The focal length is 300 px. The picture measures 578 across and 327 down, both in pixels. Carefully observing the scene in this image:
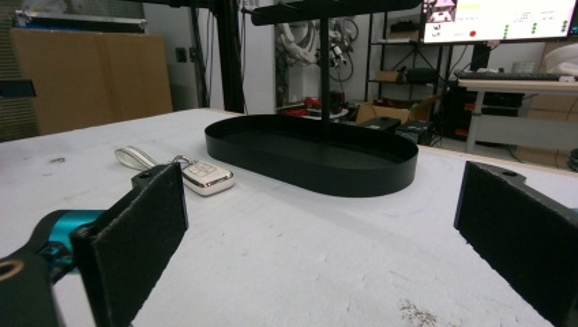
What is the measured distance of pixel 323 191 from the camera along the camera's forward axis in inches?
11.47

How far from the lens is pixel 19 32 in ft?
5.03

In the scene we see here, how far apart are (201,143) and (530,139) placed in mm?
1728

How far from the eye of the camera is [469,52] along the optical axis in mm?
2753

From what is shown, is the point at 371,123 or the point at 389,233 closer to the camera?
the point at 389,233

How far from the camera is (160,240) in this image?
3.06 inches

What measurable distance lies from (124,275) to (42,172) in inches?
15.74

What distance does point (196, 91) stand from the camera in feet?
8.11

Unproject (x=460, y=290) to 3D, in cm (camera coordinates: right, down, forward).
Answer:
(10.1, 7.5, 17.3)

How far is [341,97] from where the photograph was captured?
343.0 cm

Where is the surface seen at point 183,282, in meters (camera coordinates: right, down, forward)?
(-0.066, 0.075, 0.184)

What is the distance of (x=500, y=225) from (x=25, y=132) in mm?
2993

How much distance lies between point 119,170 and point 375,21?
11.562ft

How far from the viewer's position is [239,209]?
0.27 metres

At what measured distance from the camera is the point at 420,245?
0.698ft

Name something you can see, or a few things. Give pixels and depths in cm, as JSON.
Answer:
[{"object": "tray", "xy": [310, 153], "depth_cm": 40.6}, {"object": "fob", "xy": [205, 176], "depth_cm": 30.2}]

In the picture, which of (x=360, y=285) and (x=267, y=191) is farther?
(x=267, y=191)

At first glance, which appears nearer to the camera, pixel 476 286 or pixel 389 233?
pixel 476 286
